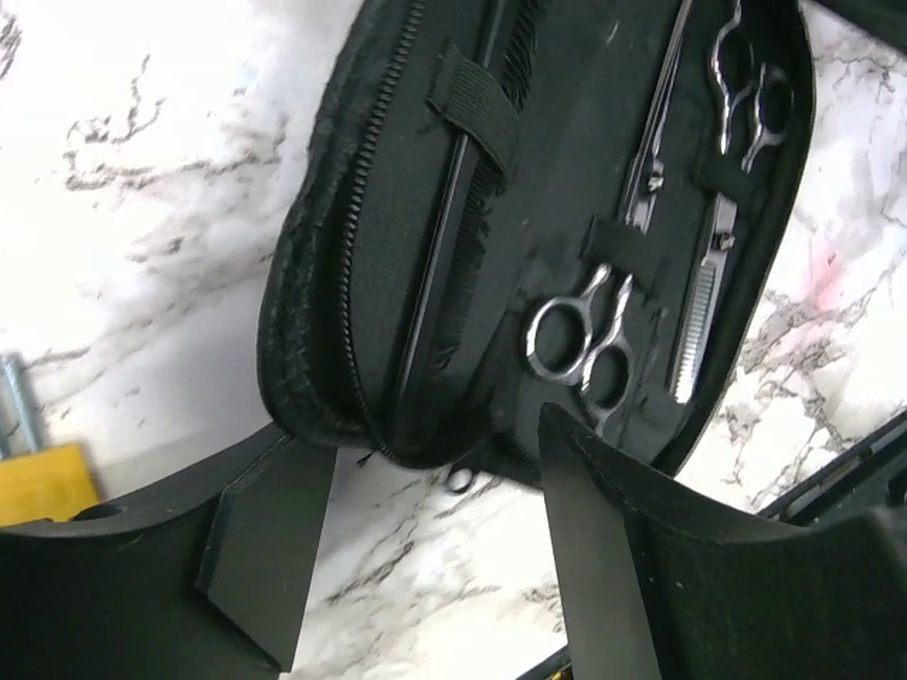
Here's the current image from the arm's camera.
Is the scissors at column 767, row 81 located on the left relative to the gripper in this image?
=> Nope
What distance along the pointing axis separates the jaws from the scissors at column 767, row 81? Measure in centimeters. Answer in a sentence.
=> The remaining forward travel before the fingers are even with the scissors at column 767, row 81 is 13.5 cm.
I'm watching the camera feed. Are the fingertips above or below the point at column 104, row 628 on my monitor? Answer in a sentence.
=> In the picture, the fingertips are above the point at column 104, row 628.
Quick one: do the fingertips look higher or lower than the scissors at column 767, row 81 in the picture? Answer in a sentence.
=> The fingertips are lower in the picture.
